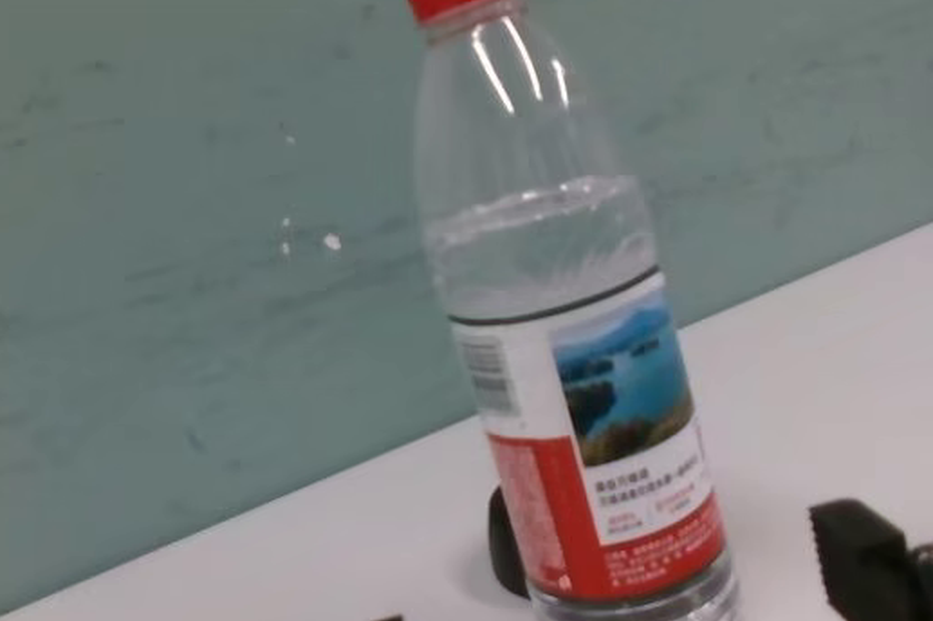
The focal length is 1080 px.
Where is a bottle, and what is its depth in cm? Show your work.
Position in the image: (538, 224)
Opposite edges: (457, 342), (663, 283)
Apparent size = √((663 - 457)² + (342 - 283)²) = 214 px
True size ≈ 6.0 cm
Depth = focal length × true size / apparent size = 1080 × 6.0 / 214 = 30.3 cm
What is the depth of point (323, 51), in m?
0.572
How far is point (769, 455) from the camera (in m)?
0.474
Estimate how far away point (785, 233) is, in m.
0.706
